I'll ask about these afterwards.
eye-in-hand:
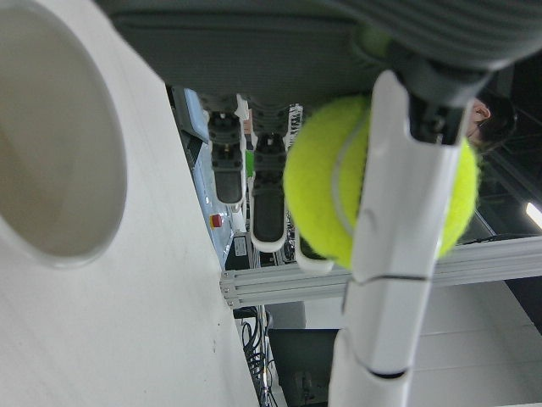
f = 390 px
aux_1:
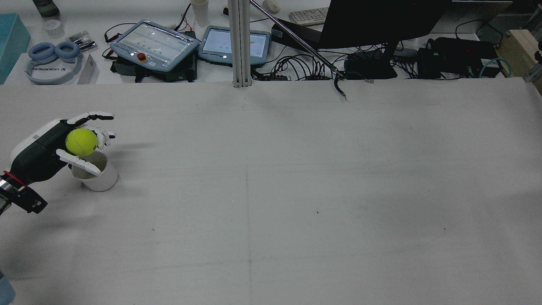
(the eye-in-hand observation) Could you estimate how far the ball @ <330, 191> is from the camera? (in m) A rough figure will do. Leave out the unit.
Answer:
0.10
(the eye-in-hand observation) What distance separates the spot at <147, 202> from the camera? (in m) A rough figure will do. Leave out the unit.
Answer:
0.42
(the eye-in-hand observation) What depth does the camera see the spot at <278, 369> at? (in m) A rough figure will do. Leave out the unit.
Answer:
1.05
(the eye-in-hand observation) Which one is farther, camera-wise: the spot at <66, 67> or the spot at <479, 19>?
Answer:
spot at <66, 67>
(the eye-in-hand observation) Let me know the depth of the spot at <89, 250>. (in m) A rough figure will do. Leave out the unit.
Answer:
0.13
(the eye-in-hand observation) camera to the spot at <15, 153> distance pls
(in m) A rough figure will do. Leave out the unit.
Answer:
0.15
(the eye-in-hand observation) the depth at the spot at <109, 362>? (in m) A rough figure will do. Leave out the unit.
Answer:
0.31
